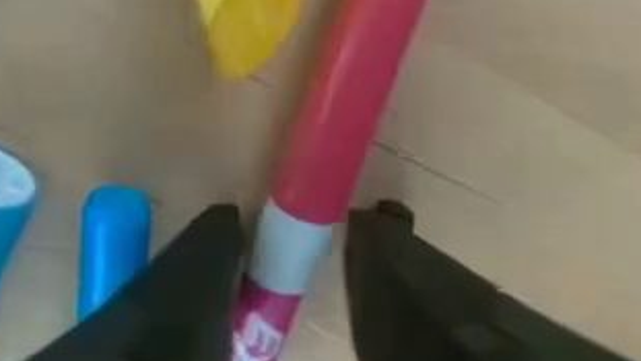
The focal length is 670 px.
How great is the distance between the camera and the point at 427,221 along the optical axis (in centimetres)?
11.9

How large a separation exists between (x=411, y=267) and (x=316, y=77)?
32 millimetres

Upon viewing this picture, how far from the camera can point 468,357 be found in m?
0.07

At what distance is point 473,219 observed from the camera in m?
0.12

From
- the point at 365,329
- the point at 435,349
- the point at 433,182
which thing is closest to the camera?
the point at 435,349

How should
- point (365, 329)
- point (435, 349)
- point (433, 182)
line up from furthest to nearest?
point (433, 182), point (365, 329), point (435, 349)

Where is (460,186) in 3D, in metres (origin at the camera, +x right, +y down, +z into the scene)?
(0.023, 0.001, 0.118)

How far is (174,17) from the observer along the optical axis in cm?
9.8

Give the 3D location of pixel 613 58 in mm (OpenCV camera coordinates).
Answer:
(47, -20, 113)

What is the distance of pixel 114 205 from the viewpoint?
0.334ft

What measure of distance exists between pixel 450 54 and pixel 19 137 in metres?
0.07

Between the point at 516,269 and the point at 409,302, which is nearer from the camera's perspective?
the point at 409,302

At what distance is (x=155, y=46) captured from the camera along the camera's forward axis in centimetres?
9.9

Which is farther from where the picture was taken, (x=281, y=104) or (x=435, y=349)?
(x=281, y=104)

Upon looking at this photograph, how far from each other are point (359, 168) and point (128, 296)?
4.5cm

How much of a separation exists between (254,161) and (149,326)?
0.05m

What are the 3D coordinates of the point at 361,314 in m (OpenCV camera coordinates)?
(0.006, 0.019, 0.098)

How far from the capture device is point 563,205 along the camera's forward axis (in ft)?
0.40

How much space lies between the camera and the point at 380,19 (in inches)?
3.70

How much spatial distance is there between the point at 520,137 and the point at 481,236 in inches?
0.74

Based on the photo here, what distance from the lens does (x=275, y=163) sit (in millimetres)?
110

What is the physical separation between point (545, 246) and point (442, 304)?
5.8 cm

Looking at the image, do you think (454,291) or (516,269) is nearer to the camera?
(454,291)
